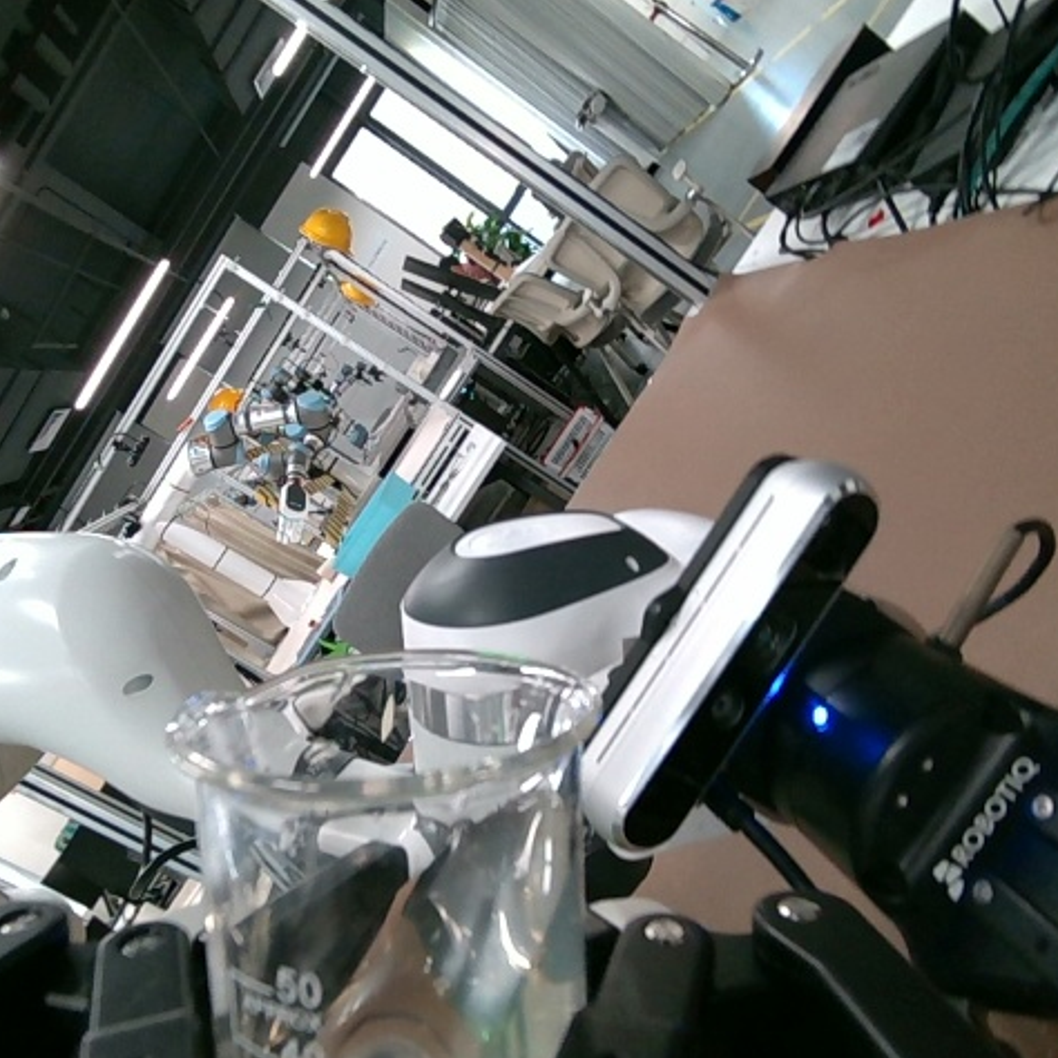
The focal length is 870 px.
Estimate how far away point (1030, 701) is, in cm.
21.4
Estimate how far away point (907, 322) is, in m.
0.722
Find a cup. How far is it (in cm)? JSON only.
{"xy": [391, 822], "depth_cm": 9.0}
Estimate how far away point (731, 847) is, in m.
0.552
